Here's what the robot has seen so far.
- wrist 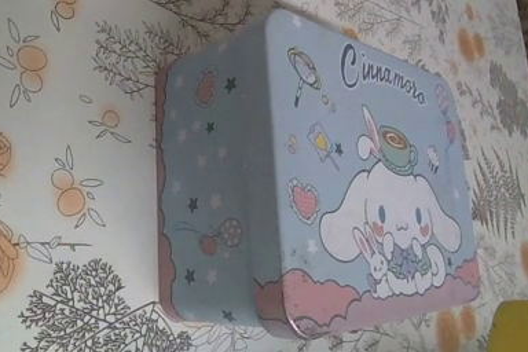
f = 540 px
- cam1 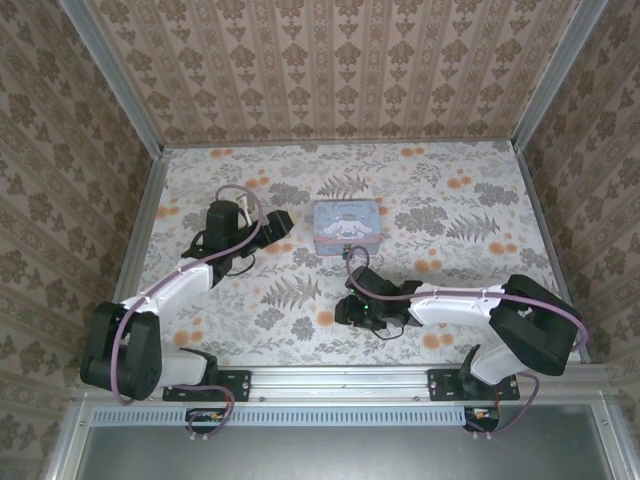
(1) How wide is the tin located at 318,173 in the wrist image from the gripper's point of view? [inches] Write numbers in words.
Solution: five inches
